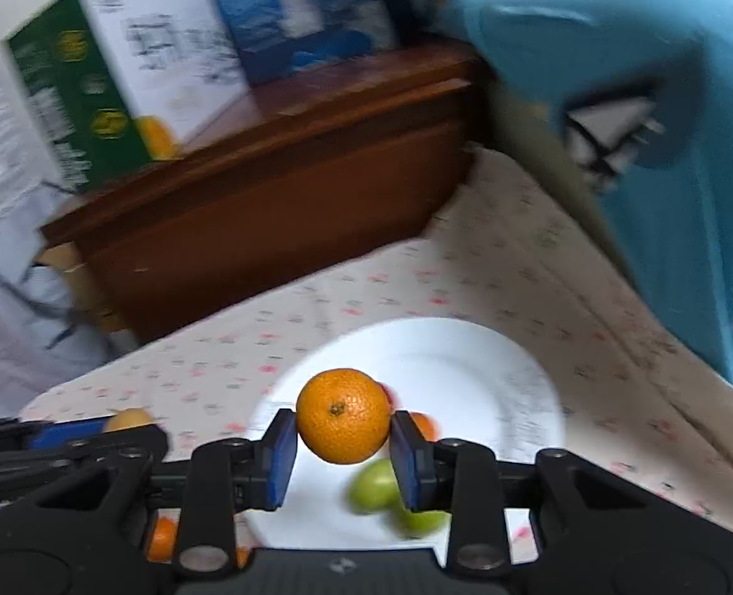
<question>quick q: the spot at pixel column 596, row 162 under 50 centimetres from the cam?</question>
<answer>yes</answer>
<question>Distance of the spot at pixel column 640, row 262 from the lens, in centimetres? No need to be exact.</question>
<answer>around 21 centimetres</answer>
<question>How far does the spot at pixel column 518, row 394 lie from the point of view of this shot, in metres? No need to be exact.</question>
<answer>around 0.28 metres</answer>
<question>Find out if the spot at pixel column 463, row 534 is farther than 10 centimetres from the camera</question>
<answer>no</answer>
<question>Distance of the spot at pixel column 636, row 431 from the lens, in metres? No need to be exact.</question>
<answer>around 0.23 metres</answer>
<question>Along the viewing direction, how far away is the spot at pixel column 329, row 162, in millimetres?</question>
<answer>around 427 millimetres</answer>
